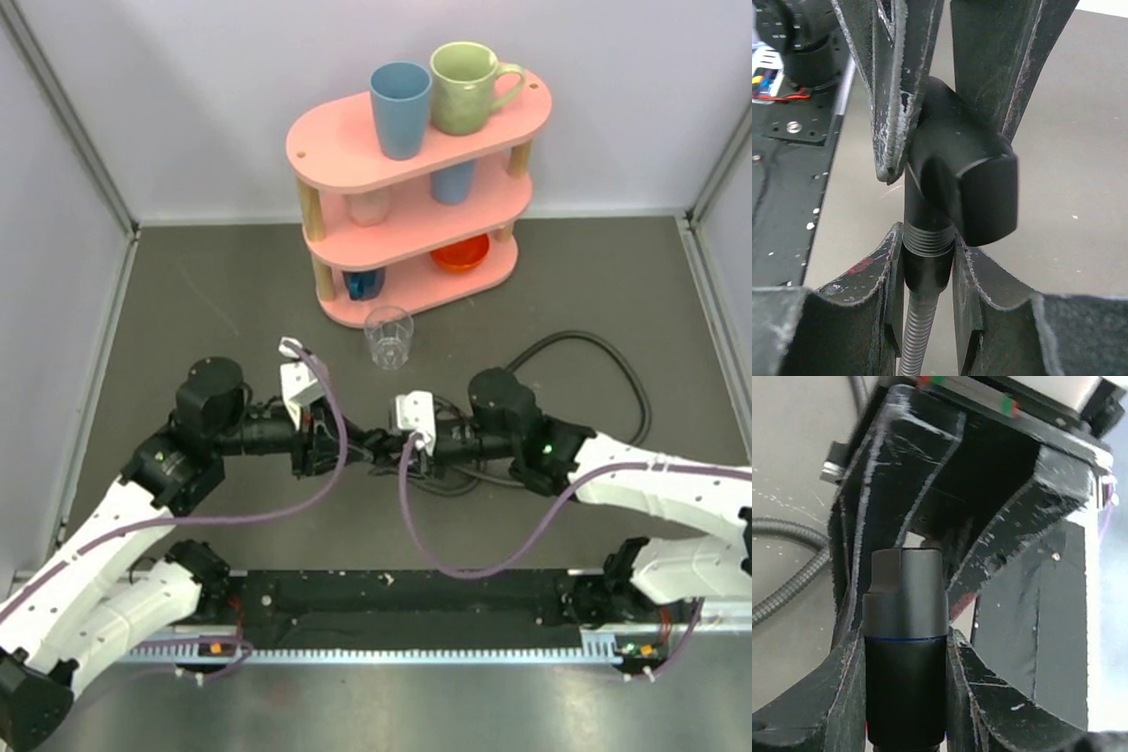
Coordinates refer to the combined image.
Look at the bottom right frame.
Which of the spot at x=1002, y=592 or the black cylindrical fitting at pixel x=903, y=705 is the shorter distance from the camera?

The black cylindrical fitting at pixel x=903, y=705.

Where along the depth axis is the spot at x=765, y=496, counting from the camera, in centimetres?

42.1 centimetres.

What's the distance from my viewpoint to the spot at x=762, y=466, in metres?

0.436 metres.

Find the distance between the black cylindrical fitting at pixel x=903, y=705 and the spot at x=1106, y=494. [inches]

19.8 inches.

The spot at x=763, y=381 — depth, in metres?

0.491 metres.

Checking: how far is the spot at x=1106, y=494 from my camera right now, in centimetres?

56.3 centimetres.

